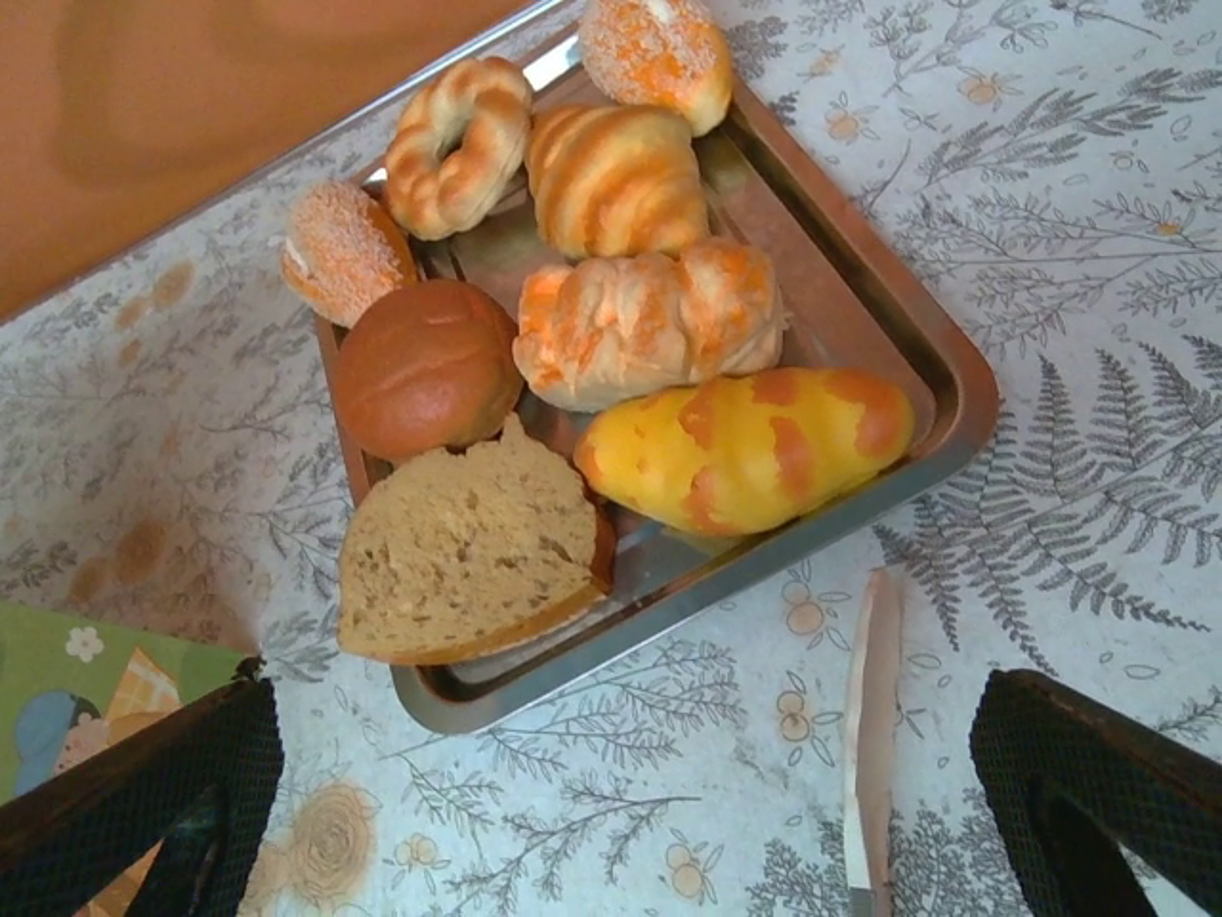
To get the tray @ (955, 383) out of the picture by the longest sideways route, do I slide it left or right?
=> Left.
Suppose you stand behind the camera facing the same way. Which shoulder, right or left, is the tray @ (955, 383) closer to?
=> Right.
